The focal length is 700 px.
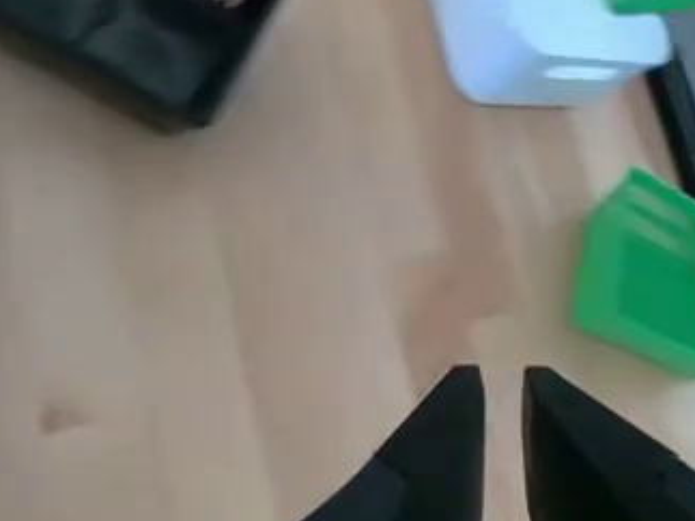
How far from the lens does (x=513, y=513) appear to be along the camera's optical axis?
387 millimetres

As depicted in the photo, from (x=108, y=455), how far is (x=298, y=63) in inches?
9.31

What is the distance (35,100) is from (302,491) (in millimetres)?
234

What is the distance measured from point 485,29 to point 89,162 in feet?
0.80

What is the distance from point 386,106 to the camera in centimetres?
43.2

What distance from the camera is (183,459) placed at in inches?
13.19

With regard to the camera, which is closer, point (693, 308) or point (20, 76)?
point (20, 76)

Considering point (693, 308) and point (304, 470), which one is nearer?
point (304, 470)

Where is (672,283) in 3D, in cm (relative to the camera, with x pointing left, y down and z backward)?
(-23.2, 1.6, -47.0)

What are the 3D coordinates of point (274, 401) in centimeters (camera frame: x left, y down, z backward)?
(3.5, 7.1, -35.7)

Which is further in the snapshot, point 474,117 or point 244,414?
point 474,117

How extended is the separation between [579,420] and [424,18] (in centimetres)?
42.1

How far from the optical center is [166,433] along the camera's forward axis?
0.34 meters

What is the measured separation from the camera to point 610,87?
0.46 m

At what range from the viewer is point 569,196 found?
46.4 centimetres

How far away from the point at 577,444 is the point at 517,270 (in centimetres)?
36.6

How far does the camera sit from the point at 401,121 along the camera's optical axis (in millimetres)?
433

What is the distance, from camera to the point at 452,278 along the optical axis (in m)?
0.41

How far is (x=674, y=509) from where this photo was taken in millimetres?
58

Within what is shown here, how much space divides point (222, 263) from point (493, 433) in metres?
0.18

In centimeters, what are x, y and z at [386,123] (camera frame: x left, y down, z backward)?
(-2.5, -8.3, -42.9)
